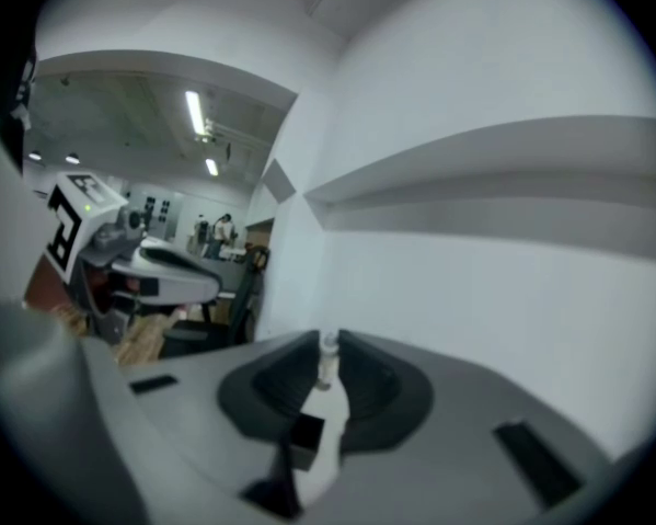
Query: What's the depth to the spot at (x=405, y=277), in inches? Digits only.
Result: 17.0
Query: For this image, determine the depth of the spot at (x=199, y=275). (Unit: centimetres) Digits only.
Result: 13.4
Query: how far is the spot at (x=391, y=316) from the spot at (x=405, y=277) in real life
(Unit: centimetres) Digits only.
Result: 12.0
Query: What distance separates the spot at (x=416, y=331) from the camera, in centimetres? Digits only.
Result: 37.9
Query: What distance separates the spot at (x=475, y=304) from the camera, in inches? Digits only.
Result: 10.7
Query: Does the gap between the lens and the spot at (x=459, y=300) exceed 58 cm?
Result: No.
